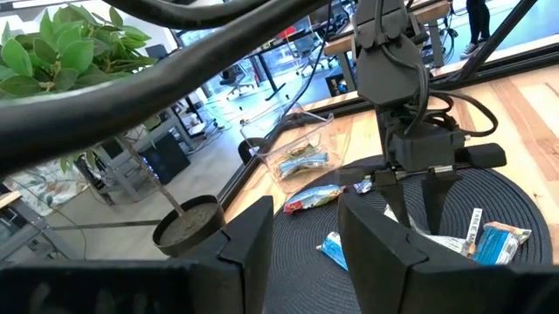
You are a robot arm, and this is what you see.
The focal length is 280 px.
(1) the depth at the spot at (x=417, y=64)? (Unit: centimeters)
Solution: 25.6 centimeters.
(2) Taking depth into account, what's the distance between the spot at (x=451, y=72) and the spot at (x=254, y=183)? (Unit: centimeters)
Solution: 56.7 centimeters.
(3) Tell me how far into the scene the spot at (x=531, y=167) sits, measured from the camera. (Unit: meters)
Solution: 0.386 meters.
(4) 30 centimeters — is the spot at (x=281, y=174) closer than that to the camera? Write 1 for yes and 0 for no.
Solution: 0
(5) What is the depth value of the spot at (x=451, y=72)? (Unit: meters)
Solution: 0.710 meters.
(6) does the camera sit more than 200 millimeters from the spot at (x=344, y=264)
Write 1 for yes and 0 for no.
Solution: 1
